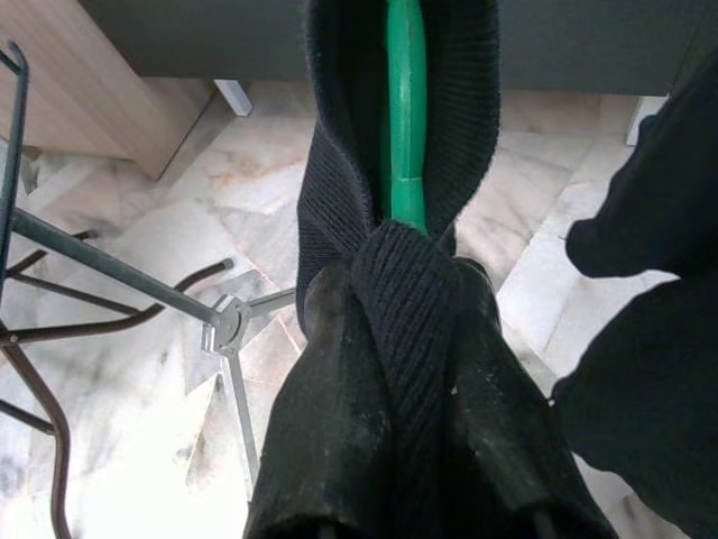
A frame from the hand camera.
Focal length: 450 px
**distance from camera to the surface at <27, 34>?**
about 883 mm

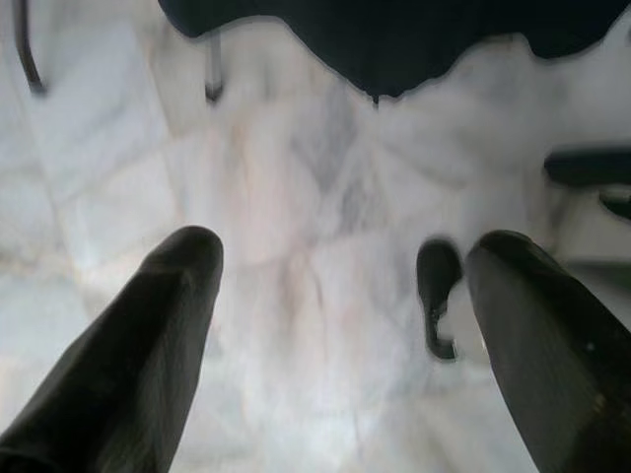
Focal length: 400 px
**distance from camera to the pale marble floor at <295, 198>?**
about 674 mm

